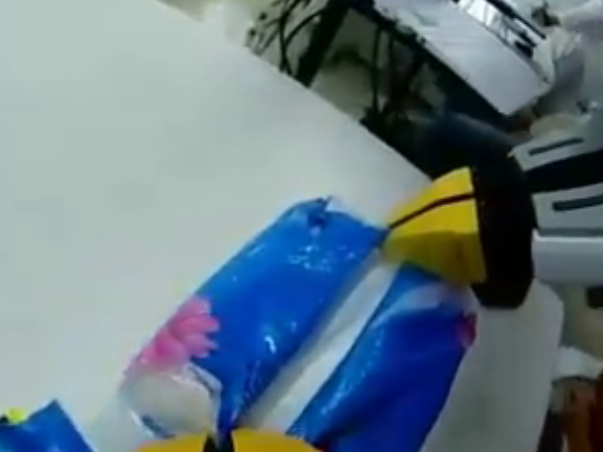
nearer item, the spot at pixel (62,395) vs the spot at pixel (252,189) - The spot at pixel (62,395)
the spot at pixel (107,78)-to-spot at pixel (184,11) depth gap - 74.9 inches
the spot at pixel (189,315) distance from viewpoint - 5.0 inches
sensor-to-spot at pixel (232,313) distance - 5.1 inches
camera depth of the spot at pixel (442,346) - 5.7 inches
Euclidean distance the spot at pixel (189,315) to the spot at pixel (232,313) - 0.5 inches
distance between the spot at pixel (107,78) and the spot at pixel (62,395) - 11.1 inches
